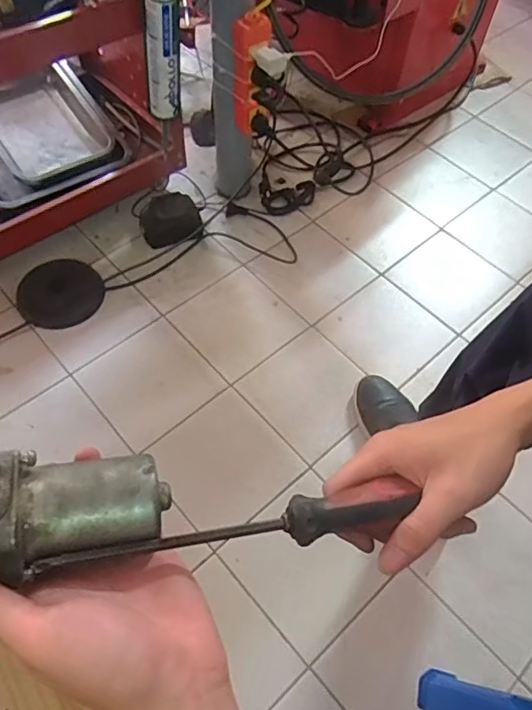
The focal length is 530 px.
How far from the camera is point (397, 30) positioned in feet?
3.48

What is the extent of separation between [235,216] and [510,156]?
2.203ft

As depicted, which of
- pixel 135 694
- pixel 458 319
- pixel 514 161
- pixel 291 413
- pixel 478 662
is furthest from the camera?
pixel 514 161

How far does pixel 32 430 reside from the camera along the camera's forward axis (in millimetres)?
858

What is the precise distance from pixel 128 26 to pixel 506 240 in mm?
816

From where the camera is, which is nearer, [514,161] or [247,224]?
[247,224]

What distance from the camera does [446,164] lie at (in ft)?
4.03

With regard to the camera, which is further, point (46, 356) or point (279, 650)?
point (46, 356)

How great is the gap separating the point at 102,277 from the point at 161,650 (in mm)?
881

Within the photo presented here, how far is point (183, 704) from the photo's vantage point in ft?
0.76

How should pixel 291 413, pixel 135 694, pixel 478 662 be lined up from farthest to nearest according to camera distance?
pixel 291 413
pixel 478 662
pixel 135 694

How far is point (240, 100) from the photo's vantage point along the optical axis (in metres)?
0.93

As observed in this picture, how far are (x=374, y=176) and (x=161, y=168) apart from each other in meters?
0.46

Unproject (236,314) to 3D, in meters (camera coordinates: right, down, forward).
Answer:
(-0.056, -0.076, 1.001)

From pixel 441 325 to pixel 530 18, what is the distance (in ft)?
3.83

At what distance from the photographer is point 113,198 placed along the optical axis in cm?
110.7

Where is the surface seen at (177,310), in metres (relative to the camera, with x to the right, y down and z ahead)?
(-0.165, -0.082, 1.000)

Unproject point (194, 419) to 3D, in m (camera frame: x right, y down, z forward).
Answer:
(-0.119, 0.108, 0.888)

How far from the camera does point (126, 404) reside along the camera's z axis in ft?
2.93

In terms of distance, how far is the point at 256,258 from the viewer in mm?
1060

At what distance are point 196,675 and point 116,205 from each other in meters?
1.03

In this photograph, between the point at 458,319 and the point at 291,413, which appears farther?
the point at 458,319

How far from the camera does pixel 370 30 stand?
3.451ft
